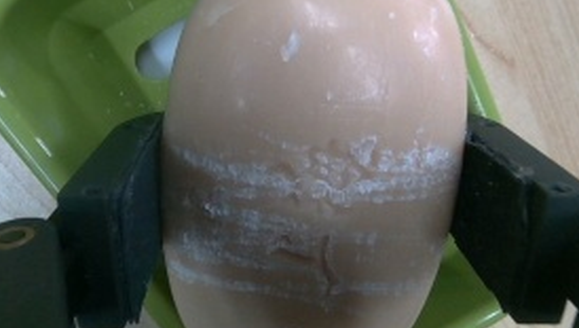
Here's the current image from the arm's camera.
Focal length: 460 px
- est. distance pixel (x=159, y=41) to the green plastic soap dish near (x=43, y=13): 2.8 cm
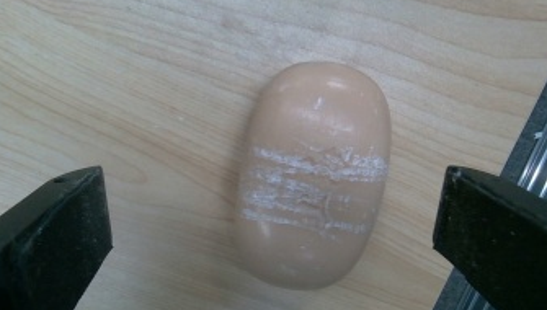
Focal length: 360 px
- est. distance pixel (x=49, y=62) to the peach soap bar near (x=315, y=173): 11.3 cm
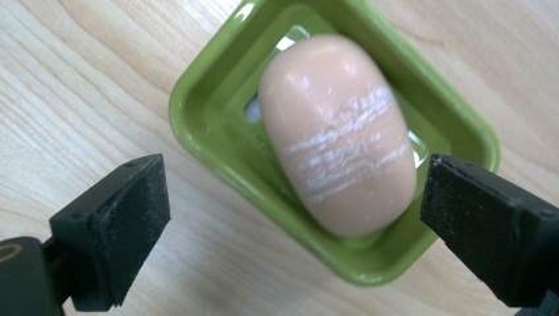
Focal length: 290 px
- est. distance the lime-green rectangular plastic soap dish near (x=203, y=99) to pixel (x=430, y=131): 11.1 cm
